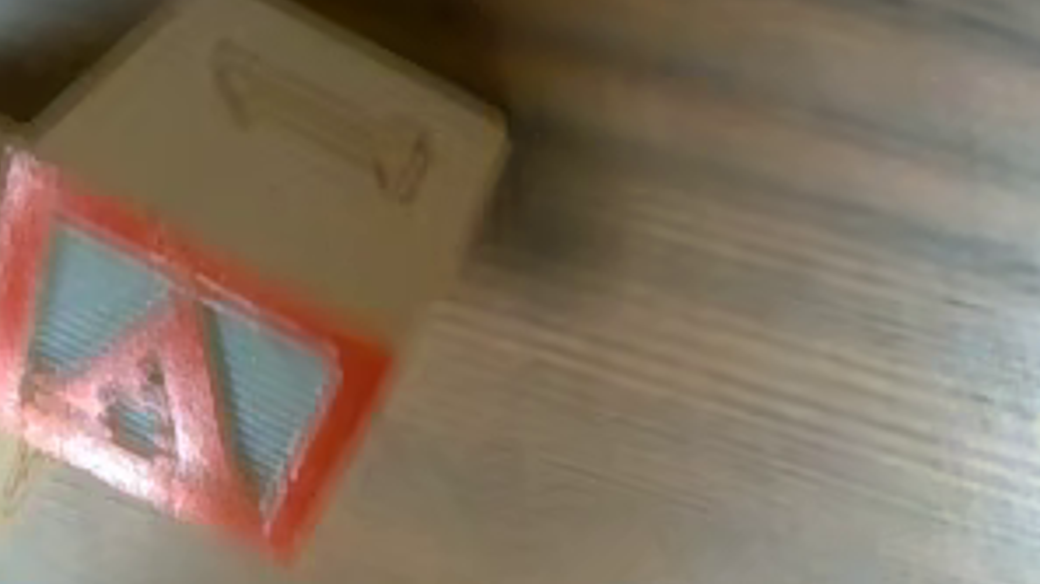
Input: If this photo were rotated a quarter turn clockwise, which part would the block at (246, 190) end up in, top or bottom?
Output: top
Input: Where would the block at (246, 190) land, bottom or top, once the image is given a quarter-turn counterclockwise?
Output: bottom
